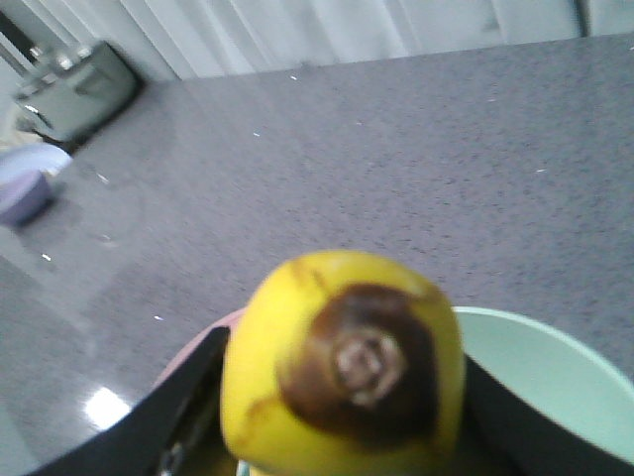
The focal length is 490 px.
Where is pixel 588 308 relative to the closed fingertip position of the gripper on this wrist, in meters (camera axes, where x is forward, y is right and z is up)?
(0.212, 0.181, -0.023)

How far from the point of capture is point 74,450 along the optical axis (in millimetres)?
67

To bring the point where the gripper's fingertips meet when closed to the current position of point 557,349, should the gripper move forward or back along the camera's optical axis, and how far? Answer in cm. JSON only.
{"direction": "forward", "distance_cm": 11.3}

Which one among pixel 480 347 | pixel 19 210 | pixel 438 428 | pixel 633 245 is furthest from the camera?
pixel 19 210

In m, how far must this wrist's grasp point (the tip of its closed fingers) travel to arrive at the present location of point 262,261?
0.409

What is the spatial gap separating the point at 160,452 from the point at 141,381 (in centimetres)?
46.1

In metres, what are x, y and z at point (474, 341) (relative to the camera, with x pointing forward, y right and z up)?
(0.262, 0.085, -0.061)

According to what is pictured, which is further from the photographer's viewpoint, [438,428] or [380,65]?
[380,65]

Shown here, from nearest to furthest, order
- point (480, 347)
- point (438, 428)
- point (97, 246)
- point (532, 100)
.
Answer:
point (438, 428), point (480, 347), point (532, 100), point (97, 246)

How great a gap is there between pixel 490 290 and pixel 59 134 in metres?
1.068

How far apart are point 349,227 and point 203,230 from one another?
0.215 m

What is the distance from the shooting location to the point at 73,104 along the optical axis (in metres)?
1.094

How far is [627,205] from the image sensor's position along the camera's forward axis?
36.8cm

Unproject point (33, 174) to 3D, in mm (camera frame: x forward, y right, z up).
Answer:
(951, -542, 101)

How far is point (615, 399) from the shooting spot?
0.673 feet

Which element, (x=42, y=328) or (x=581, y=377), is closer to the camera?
(x=581, y=377)

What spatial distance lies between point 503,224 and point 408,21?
345 millimetres

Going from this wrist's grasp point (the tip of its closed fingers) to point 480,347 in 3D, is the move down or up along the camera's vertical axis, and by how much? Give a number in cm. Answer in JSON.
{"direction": "down", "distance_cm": 3.2}

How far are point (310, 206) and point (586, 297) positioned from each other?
0.293m

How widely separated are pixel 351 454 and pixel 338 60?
2.457 feet

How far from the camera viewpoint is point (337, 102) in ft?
2.237

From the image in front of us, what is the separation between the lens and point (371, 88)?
0.662 m

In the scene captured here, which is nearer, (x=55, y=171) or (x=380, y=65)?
(x=380, y=65)

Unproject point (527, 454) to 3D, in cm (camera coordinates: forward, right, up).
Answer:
(6.4, 2.8, -2.9)

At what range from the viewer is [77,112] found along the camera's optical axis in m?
1.105

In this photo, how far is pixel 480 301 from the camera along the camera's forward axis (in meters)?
0.367

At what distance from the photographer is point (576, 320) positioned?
327 mm
